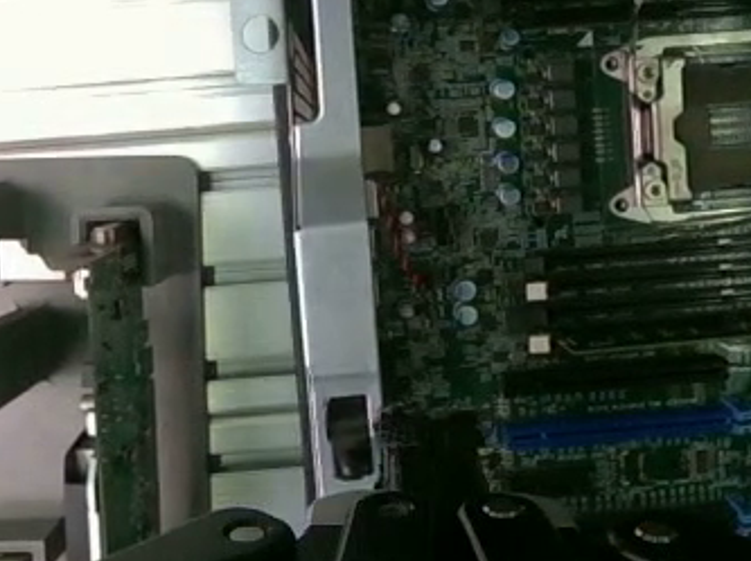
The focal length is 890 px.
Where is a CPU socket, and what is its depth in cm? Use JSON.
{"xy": [734, 129], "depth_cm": 35.0}
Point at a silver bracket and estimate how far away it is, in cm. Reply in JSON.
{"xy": [258, 7], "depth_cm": 21.6}
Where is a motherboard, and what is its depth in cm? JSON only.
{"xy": [725, 181], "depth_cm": 35.0}
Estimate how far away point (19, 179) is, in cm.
36.5
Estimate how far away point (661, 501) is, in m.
0.357
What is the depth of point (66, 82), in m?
0.368
